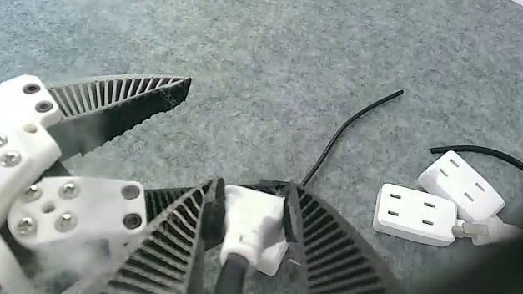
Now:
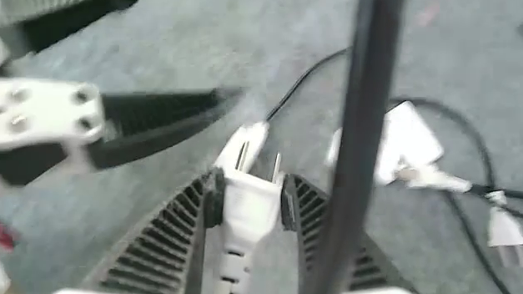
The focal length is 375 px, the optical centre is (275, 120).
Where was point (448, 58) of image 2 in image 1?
[490, 100]
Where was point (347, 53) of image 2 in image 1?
[383, 104]
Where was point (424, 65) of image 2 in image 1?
[465, 110]
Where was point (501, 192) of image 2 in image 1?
out of view
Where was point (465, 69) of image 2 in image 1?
[511, 110]
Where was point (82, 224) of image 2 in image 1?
hidden
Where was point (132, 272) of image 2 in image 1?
on the gripper
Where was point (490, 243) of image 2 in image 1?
out of view
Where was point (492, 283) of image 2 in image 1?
out of view
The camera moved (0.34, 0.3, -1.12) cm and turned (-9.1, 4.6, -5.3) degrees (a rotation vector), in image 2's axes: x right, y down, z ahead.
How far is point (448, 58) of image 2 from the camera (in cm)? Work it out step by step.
In image 1: (490, 100)
Lens distortion: small
With the camera's turn undone = (490, 100) rotated by (9.1, -4.6, 5.3) degrees = (458, 60)
Parallax in x = 458 - 448 = 10 px
Pixels from centre = 458 - 275 = 183 px
Depth = (focal length * move right - pixels from centre * move ahead) / parallax = (375 * 0.34 - 183 * (-1.12)) / 10 = (127.5 - (-204.96)) / 10 = 332.46 / 10 = 33.2 cm
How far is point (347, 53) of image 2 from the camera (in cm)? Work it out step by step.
In image 1: (383, 104)
Lens distortion: small
With the camera's turn undone = (383, 104) rotated by (9.1, -4.6, 5.3) degrees = (356, 53)
Parallax in x = 356 - 347 = 9 px, too small to triangulate
Estimated depth ≈ 32.9 cm
